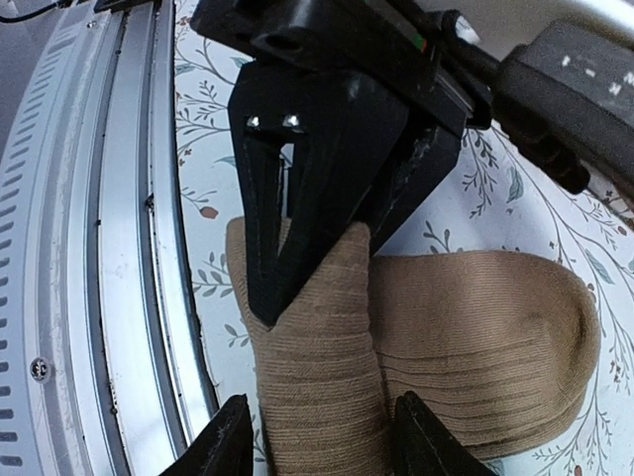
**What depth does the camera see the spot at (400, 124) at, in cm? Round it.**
8

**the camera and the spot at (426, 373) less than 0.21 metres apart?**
Yes

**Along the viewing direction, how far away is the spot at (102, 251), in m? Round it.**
0.13

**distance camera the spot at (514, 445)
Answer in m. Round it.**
0.10

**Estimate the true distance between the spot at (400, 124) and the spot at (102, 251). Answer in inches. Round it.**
5

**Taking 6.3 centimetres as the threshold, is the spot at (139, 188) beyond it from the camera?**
Yes

